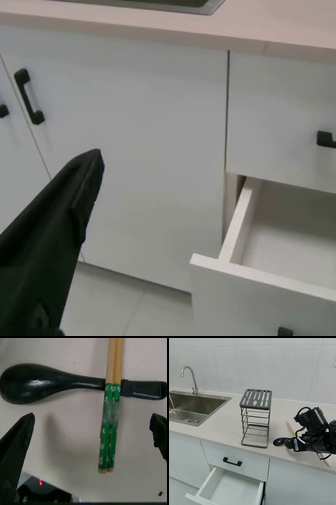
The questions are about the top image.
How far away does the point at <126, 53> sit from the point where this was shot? ~528 millimeters.
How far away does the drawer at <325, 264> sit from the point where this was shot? ~630 millimeters.
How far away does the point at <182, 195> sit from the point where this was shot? ~665 millimeters.
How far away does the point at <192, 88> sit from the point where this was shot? ~521 millimeters.
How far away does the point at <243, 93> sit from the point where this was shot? ~494 millimeters.
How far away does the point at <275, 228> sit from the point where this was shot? ~702 millimeters.
